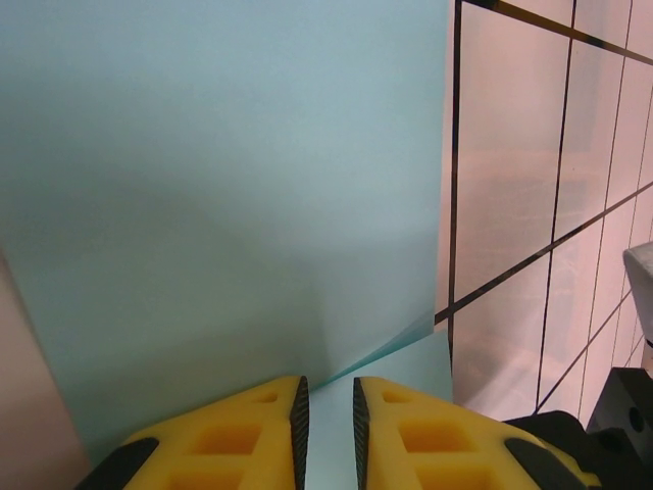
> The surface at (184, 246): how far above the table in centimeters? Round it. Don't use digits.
zero centimetres
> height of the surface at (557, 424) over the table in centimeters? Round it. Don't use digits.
four centimetres
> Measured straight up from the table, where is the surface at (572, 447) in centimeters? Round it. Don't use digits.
four centimetres
